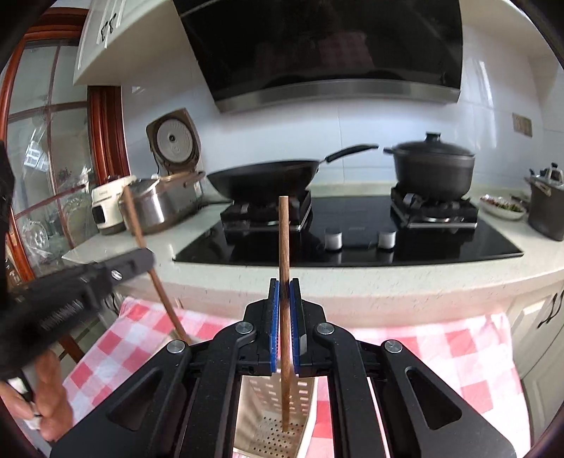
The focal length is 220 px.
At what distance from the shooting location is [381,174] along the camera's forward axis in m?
0.757

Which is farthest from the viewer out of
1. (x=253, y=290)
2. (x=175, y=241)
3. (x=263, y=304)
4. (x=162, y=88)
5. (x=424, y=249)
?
(x=162, y=88)

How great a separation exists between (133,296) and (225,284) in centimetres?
35.3

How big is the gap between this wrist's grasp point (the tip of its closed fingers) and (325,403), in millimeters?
214

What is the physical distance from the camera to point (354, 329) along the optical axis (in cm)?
32.7

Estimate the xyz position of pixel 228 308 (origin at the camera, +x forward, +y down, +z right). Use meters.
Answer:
(0.372, 0.137, -0.099)

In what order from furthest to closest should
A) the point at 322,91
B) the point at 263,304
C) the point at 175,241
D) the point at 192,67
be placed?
the point at 192,67
the point at 322,91
the point at 175,241
the point at 263,304

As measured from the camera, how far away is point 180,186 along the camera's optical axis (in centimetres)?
69.4

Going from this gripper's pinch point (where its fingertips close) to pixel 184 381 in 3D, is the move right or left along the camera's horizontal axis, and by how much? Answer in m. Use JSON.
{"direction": "left", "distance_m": 0.035}

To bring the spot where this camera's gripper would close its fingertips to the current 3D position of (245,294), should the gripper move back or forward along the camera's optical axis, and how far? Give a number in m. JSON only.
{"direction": "forward", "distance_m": 0.199}

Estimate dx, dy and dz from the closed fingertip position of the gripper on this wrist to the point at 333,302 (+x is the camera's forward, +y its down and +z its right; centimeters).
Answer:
(16.8, 6.3, 7.1)

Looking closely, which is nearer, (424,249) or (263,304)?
(263,304)

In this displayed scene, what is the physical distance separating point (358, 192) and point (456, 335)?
1.984 feet

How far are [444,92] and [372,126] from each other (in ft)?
1.071

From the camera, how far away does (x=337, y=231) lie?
0.389m

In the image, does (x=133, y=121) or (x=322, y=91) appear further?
(x=133, y=121)

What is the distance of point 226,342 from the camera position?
70 millimetres

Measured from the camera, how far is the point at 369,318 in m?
0.309

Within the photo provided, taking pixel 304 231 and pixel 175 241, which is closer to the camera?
pixel 304 231

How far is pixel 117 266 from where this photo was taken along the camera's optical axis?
10.5 cm

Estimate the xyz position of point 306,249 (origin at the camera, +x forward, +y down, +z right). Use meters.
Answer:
(0.427, 0.032, 0.046)

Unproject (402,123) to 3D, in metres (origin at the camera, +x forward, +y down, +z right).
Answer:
(0.651, -0.409, 0.445)

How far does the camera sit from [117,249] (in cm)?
57.1

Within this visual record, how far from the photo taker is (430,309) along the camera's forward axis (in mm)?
263

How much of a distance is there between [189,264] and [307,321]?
40.1 cm

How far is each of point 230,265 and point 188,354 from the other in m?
0.350

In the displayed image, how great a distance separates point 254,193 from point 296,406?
44.2 centimetres
